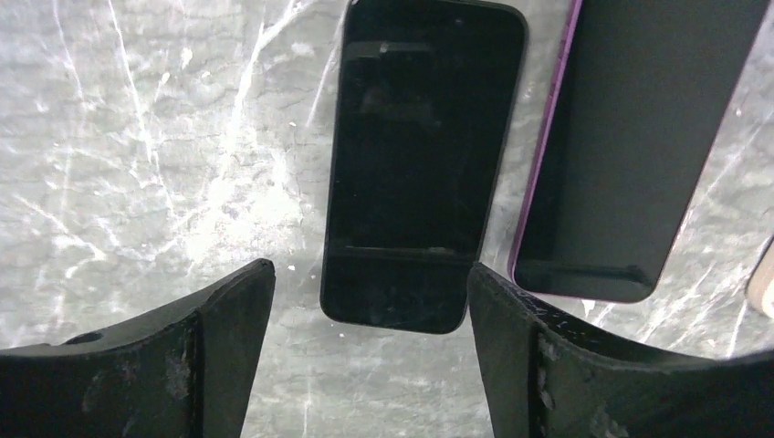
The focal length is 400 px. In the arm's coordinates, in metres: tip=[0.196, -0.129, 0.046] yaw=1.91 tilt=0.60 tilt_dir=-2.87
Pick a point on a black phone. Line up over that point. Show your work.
Black phone: at (431, 50)
Spot straight below the gripper: (369, 237)
Error right in the image ≈ 0.025 m
Error up in the image ≈ 0.080 m
Image right, in the arm's axes = (cos(yaw), sin(yaw)) = (cos(1.91), sin(1.91)) = (-0.333, 0.943)
Image up, in the arm's axes = (-sin(yaw), cos(yaw)) = (-0.943, -0.333)
Move = error right × image right + error up × image up = 0.025 × (-0.333, 0.943) + 0.080 × (-0.943, -0.333) = (-0.084, -0.003) m
Target = tip + move = (0.196, -0.129) + (-0.084, -0.003) = (0.112, -0.132) m
Distance to move = √((-0.084)² + (-0.003)²) = 0.084 m
Lined up before the move (within 0.02 m)? 0.084 ≥ 0.02, so no
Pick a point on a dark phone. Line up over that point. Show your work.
Dark phone: at (656, 58)
Spot straight below the gripper: (369, 237)
Error right in the image ≈ 0.112 m
Error up in the image ≈ 0.077 m
Image right, in the arm's axes = (cos(yaw), sin(yaw)) = (cos(1.91), sin(1.91)) = (-0.333, 0.943)
Image up, in the arm's axes = (-sin(yaw), cos(yaw)) = (-0.943, -0.333)
Move = error right × image right + error up × image up = 0.112 × (-0.333, 0.943) + 0.077 × (-0.943, -0.333) = (-0.110, 0.080) m
Target = tip + move = (0.196, -0.129) + (-0.110, 0.080) = (0.086, -0.049) m
Distance to move = √((-0.110)² + 0.080²) = 0.136 m
Lined up before the move (within 0.02 m)? 0.136 ≥ 0.02, so no
